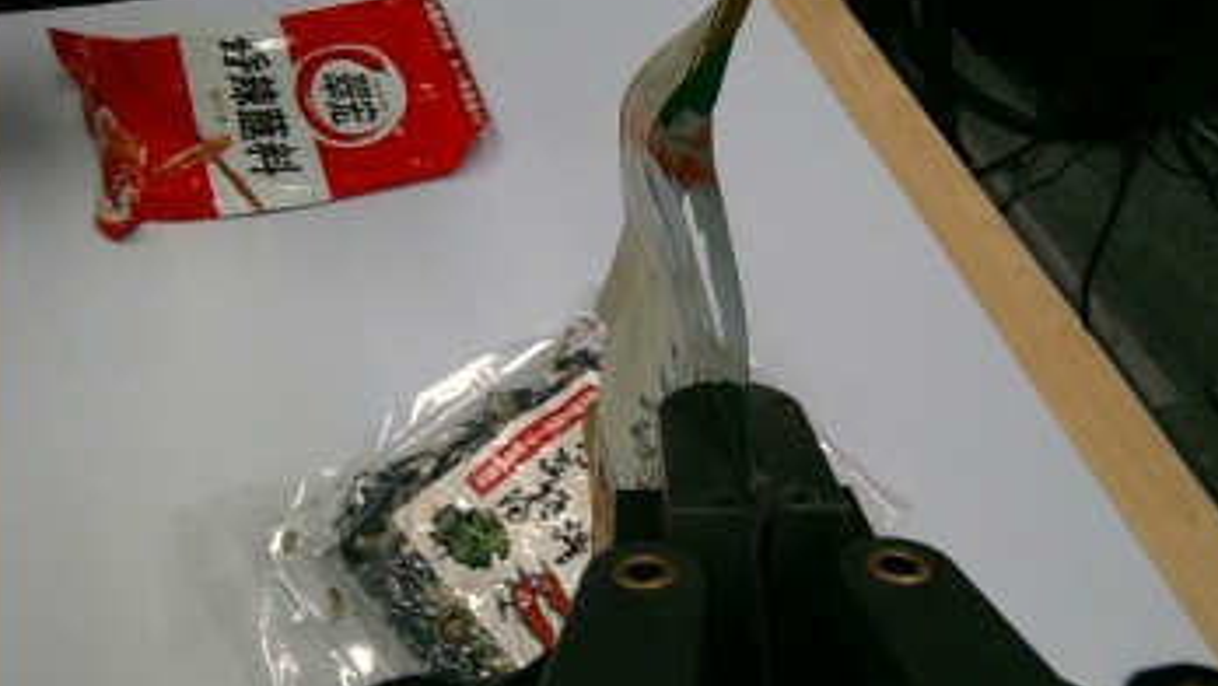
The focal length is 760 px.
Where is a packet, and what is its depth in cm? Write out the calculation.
Pixel: (306, 110)
Edge pixels: (93, 133), (468, 65)
Size in the image = √((468 - 93)² + (133 - 65)²) = 381 px
Actual size ≈ 20.8 cm
Distance from the camera = focal length · actual size / size in the image = 760 · 20.8 / 381 = 41.5 cm
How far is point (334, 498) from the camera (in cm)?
33.8
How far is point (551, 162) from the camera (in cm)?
46.2
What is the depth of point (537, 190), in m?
0.449
